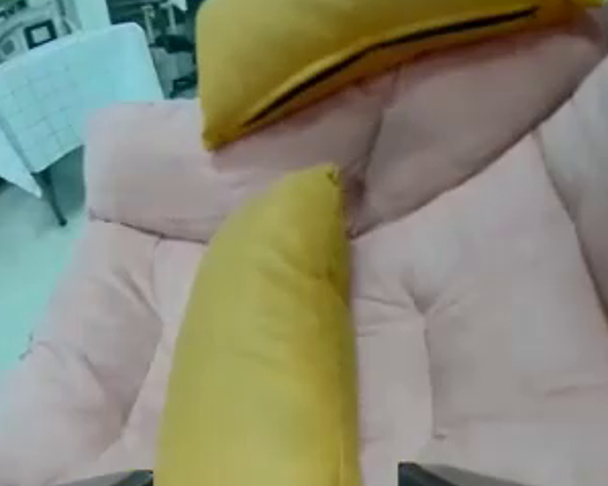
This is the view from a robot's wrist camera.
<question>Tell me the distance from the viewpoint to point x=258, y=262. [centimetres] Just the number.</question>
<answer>23.3</answer>
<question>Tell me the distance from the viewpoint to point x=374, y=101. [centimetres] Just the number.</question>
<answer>32.0</answer>
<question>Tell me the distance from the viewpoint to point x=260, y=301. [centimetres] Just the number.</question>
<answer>21.2</answer>
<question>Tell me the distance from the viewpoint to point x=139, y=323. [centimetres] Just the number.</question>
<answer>35.9</answer>
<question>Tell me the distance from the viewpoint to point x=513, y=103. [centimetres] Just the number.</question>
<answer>24.4</answer>
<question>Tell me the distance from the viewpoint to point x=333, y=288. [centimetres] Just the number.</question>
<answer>24.1</answer>
